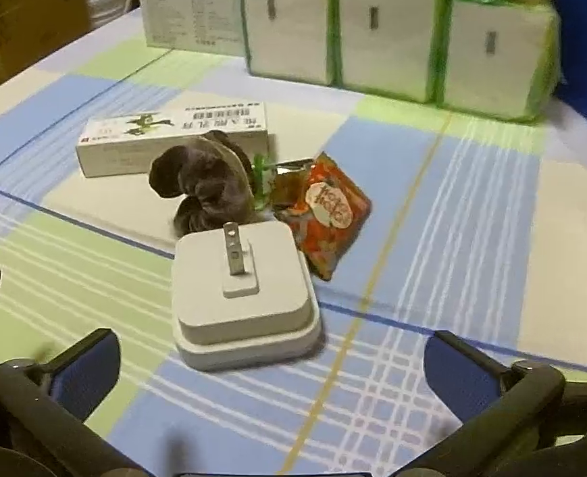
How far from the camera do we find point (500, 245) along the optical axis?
264 millimetres

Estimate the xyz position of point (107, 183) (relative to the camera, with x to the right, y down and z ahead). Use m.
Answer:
(-0.122, -0.036, 0.316)

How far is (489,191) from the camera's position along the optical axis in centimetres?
30.0

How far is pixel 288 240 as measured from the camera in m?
0.229

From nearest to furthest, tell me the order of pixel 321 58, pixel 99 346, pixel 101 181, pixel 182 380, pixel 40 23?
pixel 99 346, pixel 182 380, pixel 101 181, pixel 321 58, pixel 40 23

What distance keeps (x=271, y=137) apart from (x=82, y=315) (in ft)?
0.604

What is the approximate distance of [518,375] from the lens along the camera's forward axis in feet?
0.299

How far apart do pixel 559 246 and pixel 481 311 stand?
0.073 metres

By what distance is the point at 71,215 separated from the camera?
0.293 m

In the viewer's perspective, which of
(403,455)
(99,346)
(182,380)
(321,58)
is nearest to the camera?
(99,346)

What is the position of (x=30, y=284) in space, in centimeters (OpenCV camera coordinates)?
(-14.2, 2.6, 24.9)

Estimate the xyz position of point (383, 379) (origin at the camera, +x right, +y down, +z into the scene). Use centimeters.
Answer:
(3.8, 6.0, 20.7)

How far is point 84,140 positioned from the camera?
0.308 m

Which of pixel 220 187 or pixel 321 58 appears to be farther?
pixel 321 58

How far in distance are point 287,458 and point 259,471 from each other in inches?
0.46

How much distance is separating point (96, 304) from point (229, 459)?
0.357ft

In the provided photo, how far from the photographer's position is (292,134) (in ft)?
1.164

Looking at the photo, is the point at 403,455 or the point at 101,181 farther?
the point at 101,181

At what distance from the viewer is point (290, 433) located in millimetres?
189

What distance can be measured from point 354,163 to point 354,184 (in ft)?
0.132

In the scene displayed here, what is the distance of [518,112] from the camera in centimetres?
35.4

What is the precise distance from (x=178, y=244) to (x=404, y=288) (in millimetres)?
110

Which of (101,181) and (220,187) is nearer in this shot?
(220,187)
